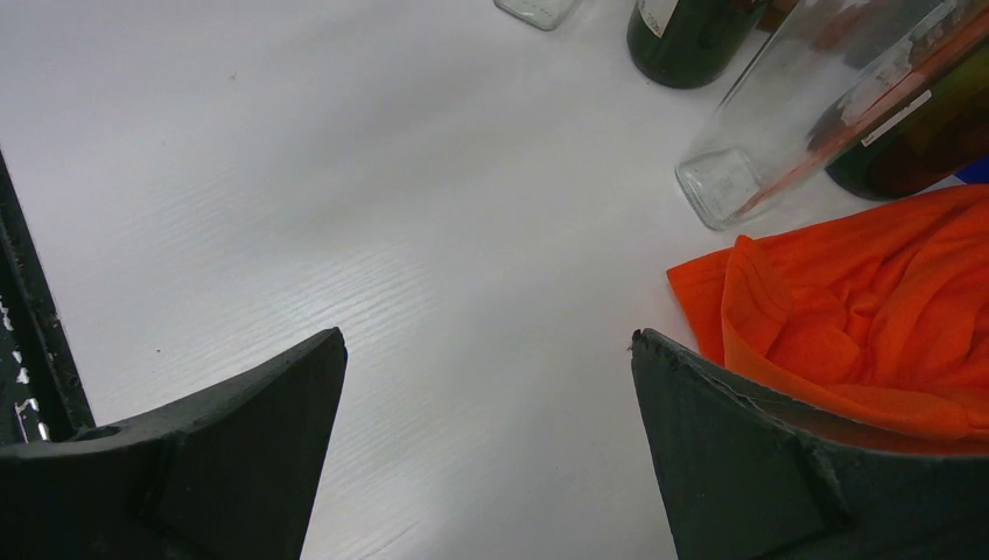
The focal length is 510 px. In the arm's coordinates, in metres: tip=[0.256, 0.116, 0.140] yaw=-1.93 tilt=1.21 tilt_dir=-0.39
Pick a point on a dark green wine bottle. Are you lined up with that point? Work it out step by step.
Dark green wine bottle: pixel (688, 34)
Going straight down, the gripper lands at: (474, 390)
Offset right in the picture ≈ 0.123 m
Offset up in the picture ≈ 0.200 m
Picture right, in the arm's axes = (cos(yaw), sin(yaw)) = (cos(-1.93), sin(-1.93)) = (-0.352, -0.936)
Picture up, in the arm's axes = (-sin(yaw), cos(yaw)) = (0.936, -0.352)
Move = offset right × picture right + offset up × picture up = 0.123 × (-0.352, -0.936) + 0.200 × (0.936, -0.352) = (0.144, -0.186) m
New position = tip + move = (0.256, 0.116) + (0.144, -0.186) = (0.400, -0.070) m
Distance to move = √(0.144² + (-0.186)²) = 0.235 m
Lined up (within 0.02 m)? 0.235 ≥ 0.02, so no
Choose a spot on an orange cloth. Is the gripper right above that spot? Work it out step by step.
Orange cloth: pixel (835, 308)
Going straight down, the gripper lands at: (474, 390)
Offset right in the picture ≈ 0.193 m
Offset up in the picture ≈ 0.040 m
Picture right, in the arm's axes = (cos(yaw), sin(yaw)) = (cos(-1.93), sin(-1.93)) = (-0.352, -0.936)
Picture up, in the arm's axes = (-sin(yaw), cos(yaw)) = (0.936, -0.352)
Move = offset right × picture right + offset up × picture up = 0.193 × (-0.352, -0.936) + 0.040 × (0.936, -0.352) = (-0.030, -0.195) m
New position = tip + move = (0.256, 0.116) + (-0.030, -0.195) = (0.226, -0.079) m
Distance to move = √((-0.030)² + (-0.195)²) = 0.197 m
Lined up (within 0.02 m)? 0.197 ≥ 0.02, so no
